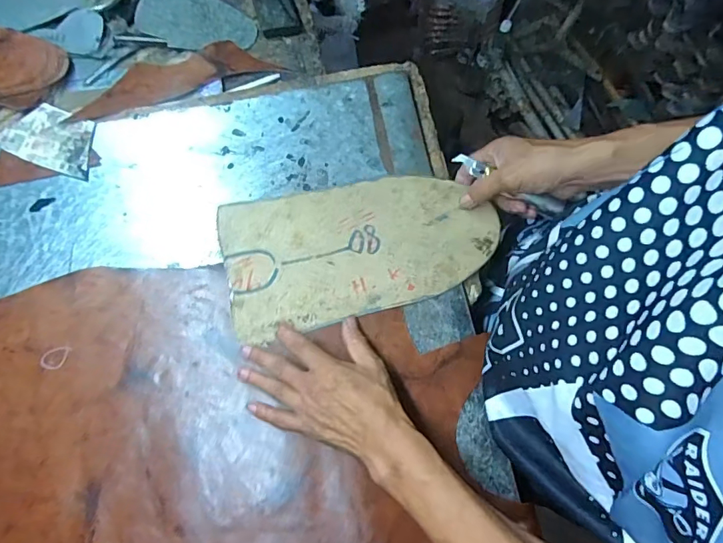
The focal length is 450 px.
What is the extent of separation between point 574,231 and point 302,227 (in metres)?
0.282

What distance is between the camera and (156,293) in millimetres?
483

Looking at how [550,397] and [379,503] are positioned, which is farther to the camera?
[379,503]

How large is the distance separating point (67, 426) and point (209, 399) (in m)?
0.134

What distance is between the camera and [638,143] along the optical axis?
0.400m

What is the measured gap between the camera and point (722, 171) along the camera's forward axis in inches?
9.75

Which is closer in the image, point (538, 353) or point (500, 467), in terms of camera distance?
point (538, 353)

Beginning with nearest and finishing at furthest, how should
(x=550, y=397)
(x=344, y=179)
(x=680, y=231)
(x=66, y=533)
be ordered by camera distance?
1. (x=680, y=231)
2. (x=550, y=397)
3. (x=66, y=533)
4. (x=344, y=179)

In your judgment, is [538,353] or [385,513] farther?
[385,513]

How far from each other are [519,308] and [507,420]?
0.115m

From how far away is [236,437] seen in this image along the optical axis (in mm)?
440

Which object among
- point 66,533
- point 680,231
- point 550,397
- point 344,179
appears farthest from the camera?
point 344,179

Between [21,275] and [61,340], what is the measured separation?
91 millimetres

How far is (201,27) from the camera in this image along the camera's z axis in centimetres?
61.0

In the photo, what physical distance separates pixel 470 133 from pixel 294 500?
1.616 meters

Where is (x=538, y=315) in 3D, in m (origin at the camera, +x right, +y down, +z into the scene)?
(0.140, 0.035, 0.358)

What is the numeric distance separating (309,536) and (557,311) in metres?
0.297

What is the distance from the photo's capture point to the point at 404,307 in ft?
1.591

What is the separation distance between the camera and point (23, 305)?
0.474m

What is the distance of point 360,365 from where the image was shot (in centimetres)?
42.9

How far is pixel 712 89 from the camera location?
4.354 feet

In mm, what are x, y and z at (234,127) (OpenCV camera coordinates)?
(-153, -173, 545)

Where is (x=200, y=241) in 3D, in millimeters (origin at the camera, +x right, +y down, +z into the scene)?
(-179, -33, 506)
